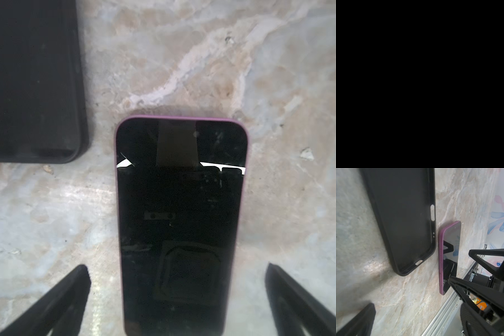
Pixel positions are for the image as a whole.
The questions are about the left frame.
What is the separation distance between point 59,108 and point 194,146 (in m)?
0.07

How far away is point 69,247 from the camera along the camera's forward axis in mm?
127

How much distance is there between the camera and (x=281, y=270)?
0.08 meters

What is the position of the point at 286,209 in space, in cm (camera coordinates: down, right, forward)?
(2.5, 7.5, 11.5)

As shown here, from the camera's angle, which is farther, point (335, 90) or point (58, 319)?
point (335, 90)

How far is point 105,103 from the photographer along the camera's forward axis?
4.15 inches

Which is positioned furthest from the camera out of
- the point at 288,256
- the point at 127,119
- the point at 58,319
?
the point at 288,256

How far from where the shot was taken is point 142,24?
0.314 ft

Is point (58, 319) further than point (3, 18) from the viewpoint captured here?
No

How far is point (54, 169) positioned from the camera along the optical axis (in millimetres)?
115

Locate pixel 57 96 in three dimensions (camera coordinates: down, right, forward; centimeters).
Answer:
(-3.6, -5.9, 10.5)

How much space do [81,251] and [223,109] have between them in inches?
4.81

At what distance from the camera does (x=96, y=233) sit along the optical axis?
12.4cm

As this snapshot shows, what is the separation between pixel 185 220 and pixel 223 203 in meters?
0.02

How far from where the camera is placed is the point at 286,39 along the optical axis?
9.4 cm

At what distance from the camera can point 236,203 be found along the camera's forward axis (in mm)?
106
